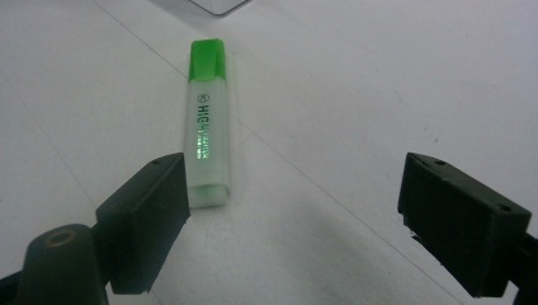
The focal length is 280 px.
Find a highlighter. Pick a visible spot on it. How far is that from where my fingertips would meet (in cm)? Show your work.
Where the fingertips would meet: at (290, 168), depth ≈ 11.2 cm
Highlighter: at (204, 134), depth ≈ 15.2 cm
Forward = object depth − fingertip depth = 15.2 − 11.2 = 4.0 cm
Right of the fingertips ≈ -4.4 cm
Down from the fingertips ≈ -1.6 cm
Distance = √(forward² + right² + down²) = √(4.0² + (-4.4)² + (-1.6)²) = 6.2 cm
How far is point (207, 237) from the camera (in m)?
0.139
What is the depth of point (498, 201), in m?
0.066
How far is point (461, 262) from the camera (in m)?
0.072
